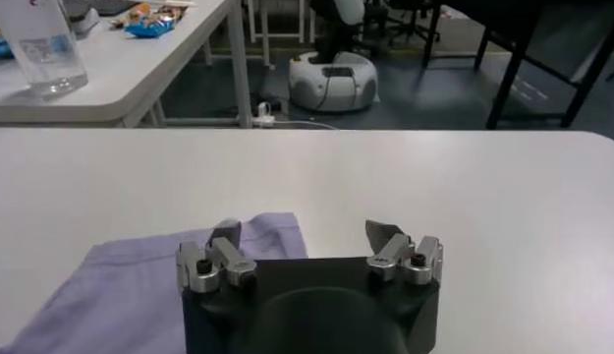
Depth-wise, the surface at (362, 107) or the surface at (468, 52): which comes first?
the surface at (362, 107)

depth of the surface at (462, 332)
Measure in mm.
189 mm

What is the depth value of the surface at (481, 105) (mm)?
2245 mm

Need to know the nearer one: the surface at (344, 135) or the surface at (87, 288).
the surface at (87, 288)

